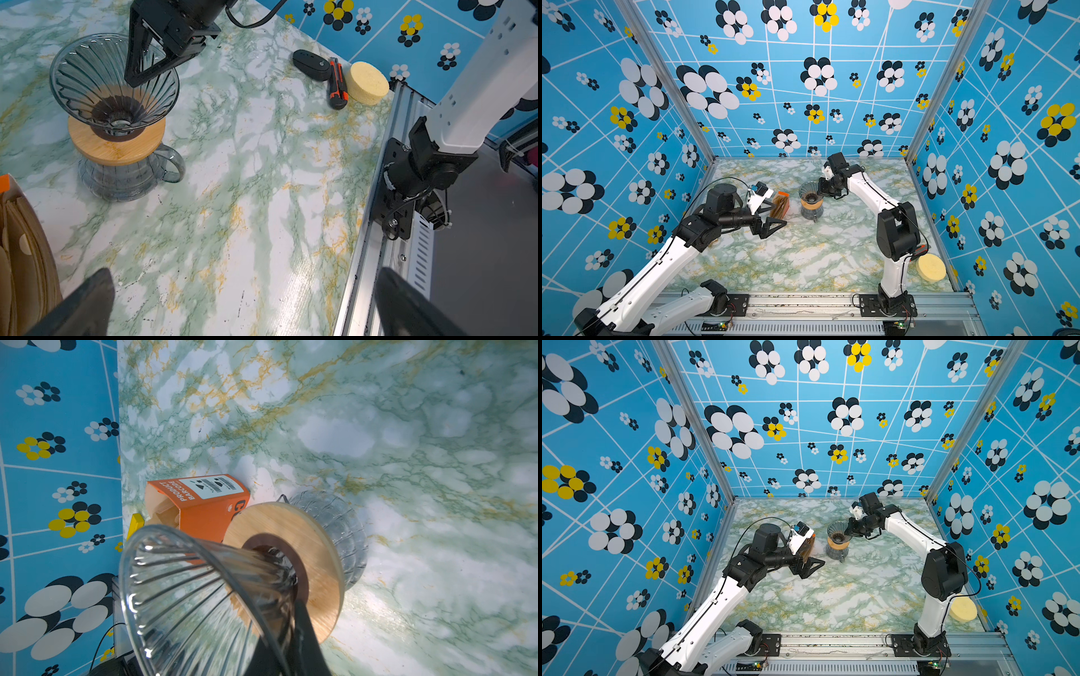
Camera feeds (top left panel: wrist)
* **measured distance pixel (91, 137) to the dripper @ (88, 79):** 5.6 cm
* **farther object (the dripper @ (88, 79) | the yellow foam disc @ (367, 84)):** the yellow foam disc
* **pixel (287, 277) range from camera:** 39.4 cm
